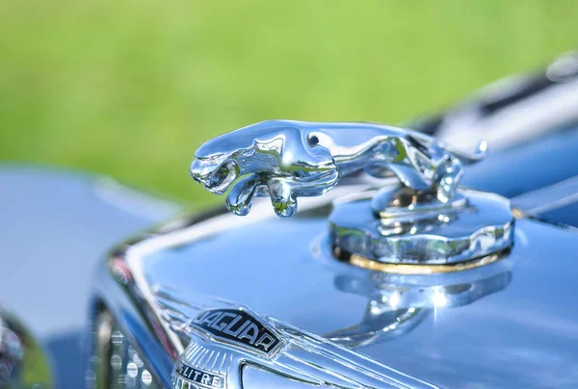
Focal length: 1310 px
<question>At what distance from the camera does the chrome hood ornament at (364, 216) appear?</question>
<answer>0.726 metres.</answer>
<question>When you look at this photo, can you tell me which of the two, the spot at (281, 240) or the leaping jaguar figurine, is positioned farther away from the camera that took it?</question>
<answer>The spot at (281, 240).</answer>
<question>Verify: the spot at (355, 131) has smaller depth from the camera than the spot at (117, 299). True or false?</question>
<answer>True.</answer>
<question>The chrome badge at (239, 330) — depth?</question>
<answer>0.652 metres.</answer>
<question>Measure the straight-line distance from the spot at (281, 240) to the chrome badge at (239, 330).</question>
<answer>0.151 metres.</answer>
